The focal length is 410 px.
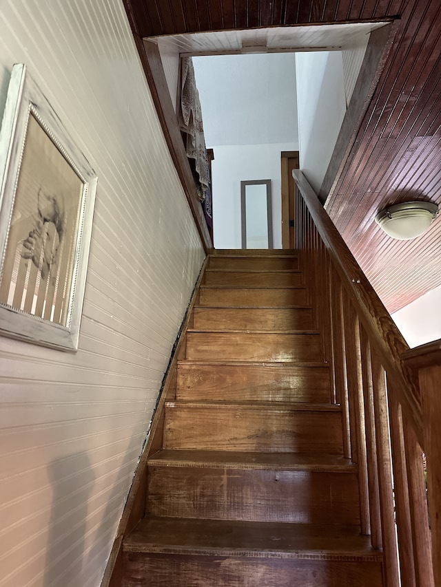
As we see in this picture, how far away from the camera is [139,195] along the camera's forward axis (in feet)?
4.57

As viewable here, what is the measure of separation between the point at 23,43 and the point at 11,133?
185mm

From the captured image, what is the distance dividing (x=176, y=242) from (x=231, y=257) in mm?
1201

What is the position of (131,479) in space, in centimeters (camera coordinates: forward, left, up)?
(139, 30, -63)

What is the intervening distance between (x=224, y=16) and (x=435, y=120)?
40.3 inches

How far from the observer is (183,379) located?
1996mm

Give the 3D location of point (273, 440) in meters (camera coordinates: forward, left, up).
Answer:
(1.70, -0.22, -0.61)

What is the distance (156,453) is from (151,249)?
2.65 ft

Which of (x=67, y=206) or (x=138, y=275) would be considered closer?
(x=67, y=206)

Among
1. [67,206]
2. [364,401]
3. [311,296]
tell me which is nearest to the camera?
[67,206]

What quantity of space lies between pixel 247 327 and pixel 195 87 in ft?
4.84

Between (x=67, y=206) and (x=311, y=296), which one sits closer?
(x=67, y=206)

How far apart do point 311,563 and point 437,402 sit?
2.36 ft

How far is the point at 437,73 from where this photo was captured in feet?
4.97

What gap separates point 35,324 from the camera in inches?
27.6

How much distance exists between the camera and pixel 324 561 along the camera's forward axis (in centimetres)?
118

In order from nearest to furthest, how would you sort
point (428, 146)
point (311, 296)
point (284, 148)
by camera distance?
point (428, 146) < point (311, 296) < point (284, 148)

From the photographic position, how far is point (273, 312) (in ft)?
8.04

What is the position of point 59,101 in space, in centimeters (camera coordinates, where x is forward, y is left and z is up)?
(80, 31, 38)

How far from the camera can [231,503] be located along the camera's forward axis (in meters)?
1.45

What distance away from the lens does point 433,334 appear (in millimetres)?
4371

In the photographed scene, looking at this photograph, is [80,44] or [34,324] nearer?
[34,324]

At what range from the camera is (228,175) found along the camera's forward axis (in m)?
5.46
